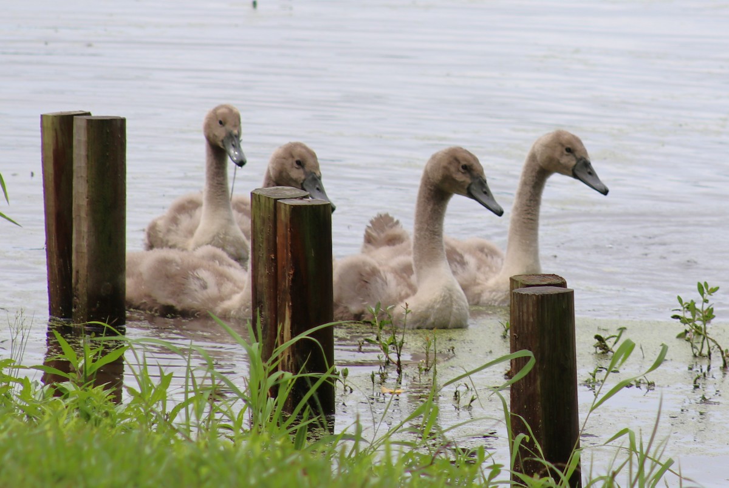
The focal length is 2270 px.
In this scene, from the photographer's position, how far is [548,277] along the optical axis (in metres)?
9.05

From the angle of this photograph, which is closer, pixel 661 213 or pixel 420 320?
pixel 420 320

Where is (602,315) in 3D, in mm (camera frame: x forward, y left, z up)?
(15758, -1653, -496)

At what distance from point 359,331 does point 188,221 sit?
3.73 meters

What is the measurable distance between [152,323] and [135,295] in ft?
1.90

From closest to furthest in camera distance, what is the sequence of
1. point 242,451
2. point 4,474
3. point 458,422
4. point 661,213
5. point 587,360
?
point 4,474, point 242,451, point 458,422, point 587,360, point 661,213

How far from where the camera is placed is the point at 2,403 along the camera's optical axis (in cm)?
803

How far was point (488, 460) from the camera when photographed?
33.1 feet

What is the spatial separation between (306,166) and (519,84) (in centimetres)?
2354

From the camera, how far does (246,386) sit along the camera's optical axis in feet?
35.2

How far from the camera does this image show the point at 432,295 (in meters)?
14.6

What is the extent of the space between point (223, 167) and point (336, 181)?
6.33 metres

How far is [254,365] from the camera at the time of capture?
830 cm

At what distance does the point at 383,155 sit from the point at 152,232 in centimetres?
885

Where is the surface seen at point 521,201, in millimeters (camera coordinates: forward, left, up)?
(16547, -1146, 308)

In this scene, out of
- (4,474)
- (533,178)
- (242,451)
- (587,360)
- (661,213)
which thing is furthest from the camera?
(661,213)

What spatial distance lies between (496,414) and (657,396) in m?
1.15

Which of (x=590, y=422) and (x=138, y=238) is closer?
(x=590, y=422)

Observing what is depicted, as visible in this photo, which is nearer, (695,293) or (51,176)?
(51,176)

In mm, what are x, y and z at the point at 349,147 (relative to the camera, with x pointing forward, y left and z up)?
(27250, 179, 1164)

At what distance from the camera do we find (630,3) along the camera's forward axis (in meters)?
68.6

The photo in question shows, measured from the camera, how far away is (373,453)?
7.78 m

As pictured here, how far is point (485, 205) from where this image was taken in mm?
15180
